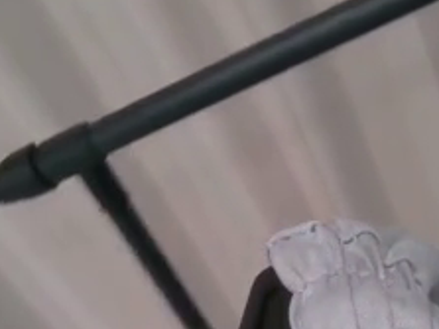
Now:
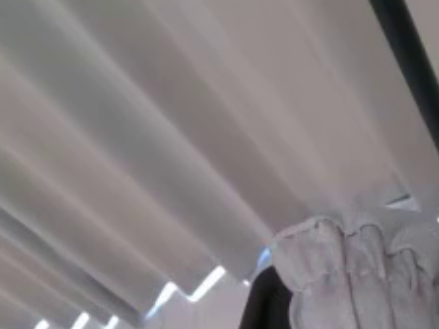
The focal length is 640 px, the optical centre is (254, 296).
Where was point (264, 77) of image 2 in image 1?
[108, 320]
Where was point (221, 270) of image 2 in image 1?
out of view
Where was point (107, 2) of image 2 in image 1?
out of view
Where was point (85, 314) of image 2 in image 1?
out of view
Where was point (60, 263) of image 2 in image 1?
out of view
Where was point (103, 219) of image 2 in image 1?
out of view
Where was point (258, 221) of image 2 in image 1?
out of view
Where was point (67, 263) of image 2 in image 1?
out of view
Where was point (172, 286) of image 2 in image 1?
out of view
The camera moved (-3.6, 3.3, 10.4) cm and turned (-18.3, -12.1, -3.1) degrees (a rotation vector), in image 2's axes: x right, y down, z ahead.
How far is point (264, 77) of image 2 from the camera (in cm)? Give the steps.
Same point in image 1: (108, 320)
Lens distortion: small
Without the rotation = (108, 320) rotated by (18.3, 12.1, 3.1) degrees = (248, 108)
Shift in y = 108 - 77 = 31 px
Pixels from centre = 108 - 296 = -188 px
Depth = (focal length * move down - pixels from centre * move ahead) / shift = (640 * 3.3 - (-188) * 10.4) / 31 = (2112 - (-1955.2)) / 31 = 4067.2 / 31 = 131.2 cm
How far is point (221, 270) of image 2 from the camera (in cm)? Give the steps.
Same point in image 1: out of view, so can't triangulate
Depth ~ 185.5 cm
